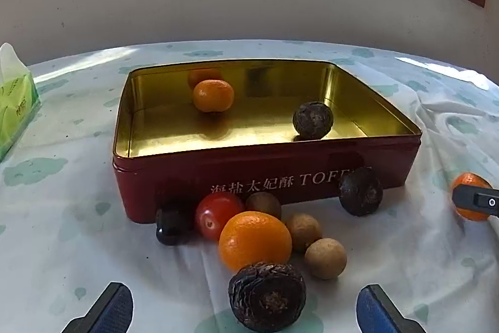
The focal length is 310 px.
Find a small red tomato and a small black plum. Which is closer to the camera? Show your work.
Small red tomato: at (213, 212), depth ≈ 17.9 cm
Small black plum: at (266, 294), depth ≈ 13.9 cm
Compare the depths: 13.9 < 17.9
Answer: small black plum
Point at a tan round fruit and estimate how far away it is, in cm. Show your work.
Position in the image: (325, 258)
Edge pixels: (319, 239), (333, 278)
Apparent size = √((333 - 319)² + (278 - 239)²) = 41 px
True size ≈ 2.3 cm
Depth = focal length × true size / apparent size = 310 × 2.3 / 41 = 17.4 cm
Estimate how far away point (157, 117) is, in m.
0.309
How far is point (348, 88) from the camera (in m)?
0.319
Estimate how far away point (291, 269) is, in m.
0.143
